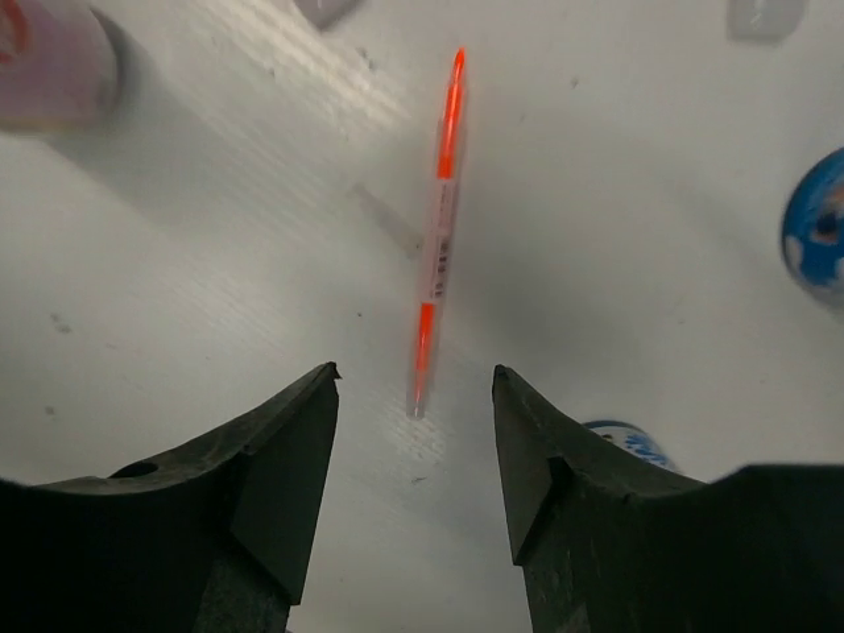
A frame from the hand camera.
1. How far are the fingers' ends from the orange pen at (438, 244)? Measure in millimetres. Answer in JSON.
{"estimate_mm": 67}
